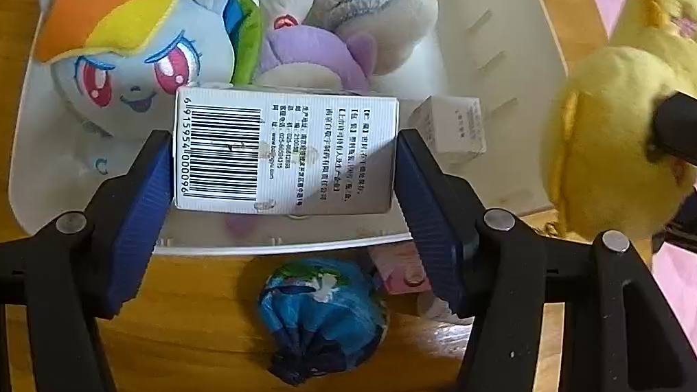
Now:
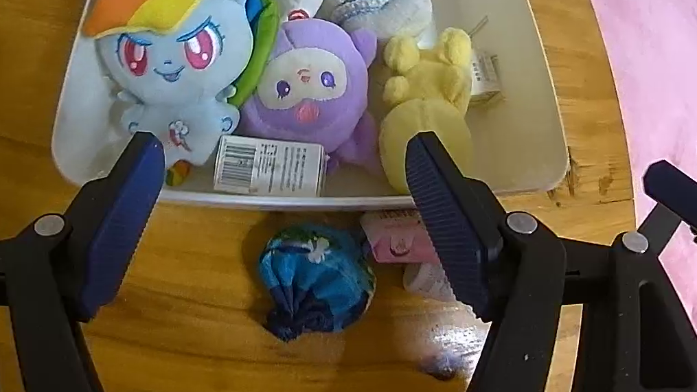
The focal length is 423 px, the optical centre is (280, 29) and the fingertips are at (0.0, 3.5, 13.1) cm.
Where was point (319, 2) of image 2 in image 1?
[309, 5]
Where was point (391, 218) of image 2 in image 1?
[402, 246]
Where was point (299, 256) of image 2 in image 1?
[303, 296]
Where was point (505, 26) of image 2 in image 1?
[512, 19]
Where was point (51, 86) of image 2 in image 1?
[10, 116]
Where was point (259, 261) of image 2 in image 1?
[258, 302]
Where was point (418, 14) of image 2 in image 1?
[424, 12]
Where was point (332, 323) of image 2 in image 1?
[345, 363]
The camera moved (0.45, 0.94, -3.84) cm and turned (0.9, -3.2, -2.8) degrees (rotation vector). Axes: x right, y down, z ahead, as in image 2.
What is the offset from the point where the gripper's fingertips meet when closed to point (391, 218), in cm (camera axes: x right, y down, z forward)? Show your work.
In image 1: (402, 246)
Lens distortion: too large to triangulate
Depth: about 24.0 cm
Right of the camera: about 7.0 cm
Down from the camera: about 11.9 cm
Offset = (right, down, depth) - fingertips = (7.0, 11.9, 24.0) - (0.0, 3.5, 13.1) = (7.0, 8.4, 10.9) cm
Between the fingers? no
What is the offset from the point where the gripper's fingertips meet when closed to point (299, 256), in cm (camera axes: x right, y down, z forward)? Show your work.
In image 1: (303, 296)
Lens distortion: too large to triangulate
Depth: about 22.9 cm
Right of the camera: about 1.1 cm
Down from the camera: about 13.7 cm
Offset = (right, down, depth) - fingertips = (1.1, 13.7, 22.9) - (0.0, 3.5, 13.1) = (1.1, 10.2, 9.8) cm
Between the fingers? no
